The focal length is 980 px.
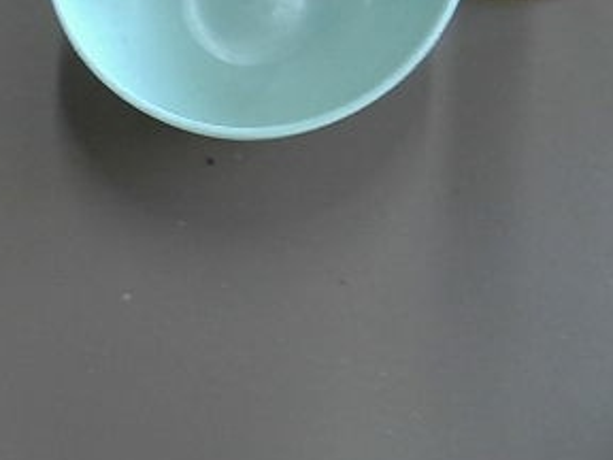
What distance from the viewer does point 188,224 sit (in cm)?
35.9

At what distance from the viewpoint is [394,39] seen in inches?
13.07

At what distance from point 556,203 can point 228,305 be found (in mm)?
122

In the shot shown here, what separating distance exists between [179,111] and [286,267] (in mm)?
74

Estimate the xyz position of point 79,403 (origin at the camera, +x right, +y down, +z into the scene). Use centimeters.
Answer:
(-8.2, 6.3, 34.8)

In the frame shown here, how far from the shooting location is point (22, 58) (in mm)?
365

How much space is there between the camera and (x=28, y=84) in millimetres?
364

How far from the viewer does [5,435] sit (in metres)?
0.345

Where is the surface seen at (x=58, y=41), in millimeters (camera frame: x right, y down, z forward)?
(-94, -72, 366)

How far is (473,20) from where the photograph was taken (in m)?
0.374

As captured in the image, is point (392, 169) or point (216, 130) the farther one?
point (392, 169)

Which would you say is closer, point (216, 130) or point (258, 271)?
point (216, 130)

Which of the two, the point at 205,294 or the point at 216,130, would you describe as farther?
the point at 205,294

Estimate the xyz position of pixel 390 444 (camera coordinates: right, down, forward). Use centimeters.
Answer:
(2.9, 7.5, 35.1)

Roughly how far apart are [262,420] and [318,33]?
140 millimetres

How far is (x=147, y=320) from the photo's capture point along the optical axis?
353mm

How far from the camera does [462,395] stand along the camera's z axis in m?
0.354

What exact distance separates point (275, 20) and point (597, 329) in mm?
157

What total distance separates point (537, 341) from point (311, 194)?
94 mm

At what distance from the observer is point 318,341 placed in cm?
35.5

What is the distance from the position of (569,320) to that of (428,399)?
0.056 m
